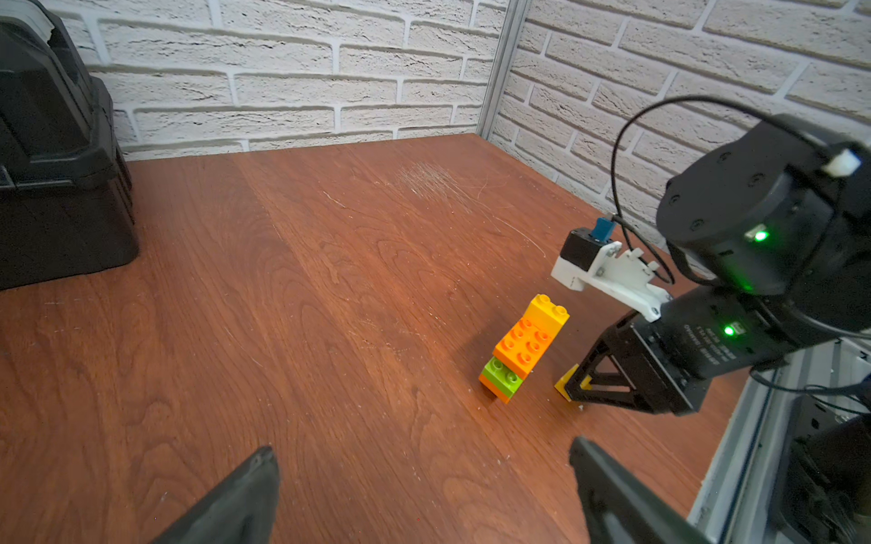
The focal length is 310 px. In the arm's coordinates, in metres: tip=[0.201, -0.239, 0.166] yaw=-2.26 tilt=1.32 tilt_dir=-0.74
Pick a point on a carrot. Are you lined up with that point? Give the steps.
Carrot: at (523, 346)
Going straight down, the gripper lands: below the image
Gap right in the image ~ 0.098 m
Gap up in the image ~ 0.117 m
Image right, in the arm's axes = (cos(yaw), sin(yaw)) = (cos(-2.26), sin(-2.26)) = (-0.636, -0.772)
Image up, in the arm's axes = (-sin(yaw), cos(yaw)) = (0.772, -0.636)
Move = gap right * image right + gap up * image up = 0.098 * (-0.636, -0.772) + 0.117 * (0.772, -0.636) = (0.028, -0.150) m
New position = tip + move = (0.201, -0.239) + (0.028, -0.150) = (0.229, -0.389) m
Length of the move = sqrt(0.028**2 + (-0.150)**2) = 0.153 m
Lined up (within 0.02 m)? 0.153 >= 0.02, so no
